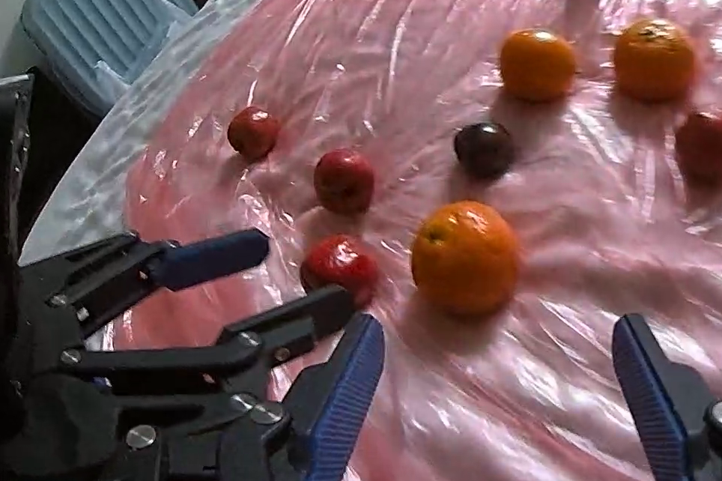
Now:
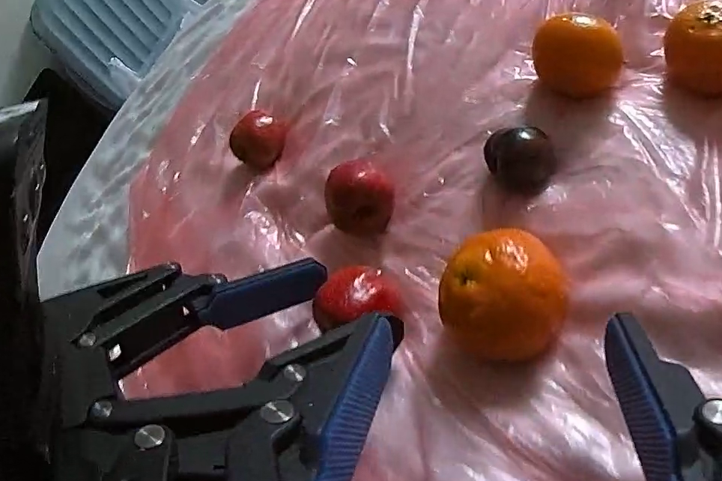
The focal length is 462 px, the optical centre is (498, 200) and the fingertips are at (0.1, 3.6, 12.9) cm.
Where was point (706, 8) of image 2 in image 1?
[648, 25]
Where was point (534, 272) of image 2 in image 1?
[492, 235]
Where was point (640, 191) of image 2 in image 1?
[585, 176]
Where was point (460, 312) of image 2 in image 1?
[428, 264]
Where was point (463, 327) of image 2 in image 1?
[431, 280]
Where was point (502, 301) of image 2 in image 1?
[464, 256]
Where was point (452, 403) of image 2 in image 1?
[419, 349]
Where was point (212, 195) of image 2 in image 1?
[208, 181]
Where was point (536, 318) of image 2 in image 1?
[492, 275]
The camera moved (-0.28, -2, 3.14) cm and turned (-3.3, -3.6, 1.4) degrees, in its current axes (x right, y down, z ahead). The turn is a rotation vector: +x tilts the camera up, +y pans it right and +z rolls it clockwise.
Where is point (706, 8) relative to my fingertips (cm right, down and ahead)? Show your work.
In image 1: (648, 25)
Lens distortion: too large to triangulate
Depth by eye ≈ 17.3 cm
Right of the camera ≈ 9.1 cm
Down from the camera ≈ -8.3 cm
From the fingertips = (right, down, depth) - fingertips = (9.1, -8.3, 17.3) - (0.1, 3.6, 12.9) = (9.0, -11.9, 4.4) cm
Between the fingers? no
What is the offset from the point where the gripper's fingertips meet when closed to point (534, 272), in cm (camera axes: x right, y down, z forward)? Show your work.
In image 1: (492, 235)
Lens distortion: small
Without the rotation = (492, 235) rotated by (3.3, 3.6, -1.4) degrees = (522, 208)
Parallax in y = 208 - 272 = -64 px
Pixels from centre = 208 - 200 = 8 px
Depth = (focal length · move down - pixels from centre · move ahead) / parallax = (462 · (-2) - 8 · 3.14) / (-64) = (-924 - 25.12) / (-64) = -949.12 / (-64) = 14.8 cm
Right of the camera = (x - centre x) · depth / focal length = (534 - 498) · 14.8 / 462 = 1.2 cm
Down from the camera = (y - centre y) · depth / focal length = (272 - 200) · 14.8 / 462 = 2.3 cm
From the fingertips = (right, down, depth) - fingertips = (1.2, 2.3, 14.8) - (0.1, 3.6, 12.9) = (1.1, -1.3, 1.9) cm
Between the fingers? no
